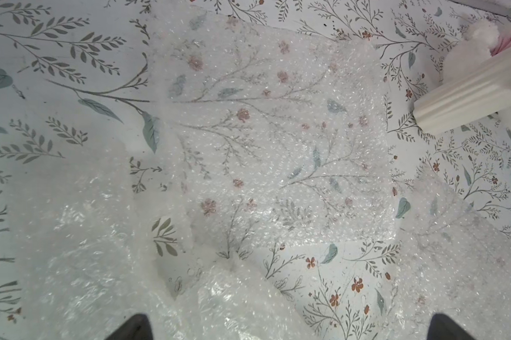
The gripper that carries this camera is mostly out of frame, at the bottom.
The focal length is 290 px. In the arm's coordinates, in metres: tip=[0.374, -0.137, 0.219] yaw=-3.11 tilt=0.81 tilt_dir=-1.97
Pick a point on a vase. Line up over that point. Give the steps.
Vase: at (479, 95)
Spot straight below the gripper: (219, 279)
Error right in the picture ~ 0.293 m
Error up in the picture ~ 0.186 m
Picture right, in the arm's axes = (cos(yaw), sin(yaw)) = (cos(-3.11), sin(-3.11)) = (-1.000, -0.032)
Picture up, in the arm's axes = (-sin(yaw), cos(yaw)) = (0.032, -1.000)
Move = error right * picture right + error up * picture up = 0.293 * (-1.000, -0.032) + 0.186 * (0.032, -1.000) = (-0.287, -0.195) m
Goal = tip + move = (0.374, -0.137) + (-0.287, -0.195) = (0.087, -0.332) m
Length of the move = sqrt((-0.287)**2 + (-0.195)**2) = 0.347 m
Lined up before the move (within 0.02 m)? 0.347 >= 0.02, so no
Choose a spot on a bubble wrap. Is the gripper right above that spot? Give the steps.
Bubble wrap: at (259, 130)
Spot straight below the gripper: (219, 279)
Error right in the picture ~ 0.046 m
Error up in the picture ~ 0.141 m
Picture right, in the arm's axes = (cos(yaw), sin(yaw)) = (cos(-3.11), sin(-3.11)) = (-1.000, -0.032)
Picture up, in the arm's axes = (-sin(yaw), cos(yaw)) = (0.032, -1.000)
Move = error right * picture right + error up * picture up = 0.046 * (-1.000, -0.032) + 0.141 * (0.032, -1.000) = (-0.041, -0.142) m
Goal = tip + move = (0.374, -0.137) + (-0.041, -0.142) = (0.333, -0.279) m
Length of the move = sqrt((-0.041)**2 + (-0.142)**2) = 0.148 m
Lined up (within 0.02 m)? 0.148 >= 0.02, so no
